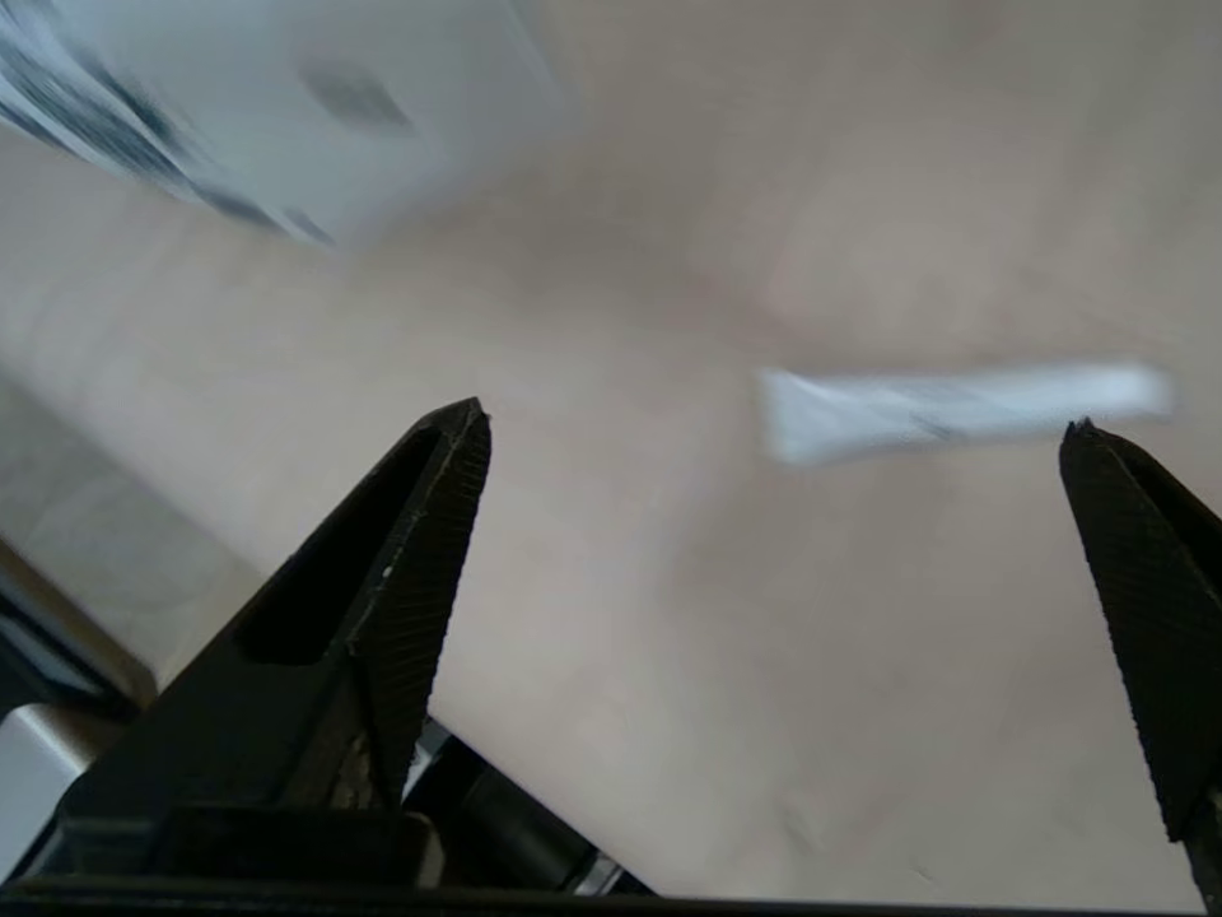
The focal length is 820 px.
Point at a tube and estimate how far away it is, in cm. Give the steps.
Location: (960, 404)
Edge pixels: (764, 418), (1169, 407)
Size in the image = sqrt((1169 - 764)**2 + (418 - 407)**2) = 405 px
Real size ~ 7.8 cm
Distance from the camera = focal length * real size / size in the image = 820 * 7.8 / 405 = 15.8 cm
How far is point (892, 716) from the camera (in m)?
0.168
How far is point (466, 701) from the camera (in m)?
0.178
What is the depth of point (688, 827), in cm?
16.7
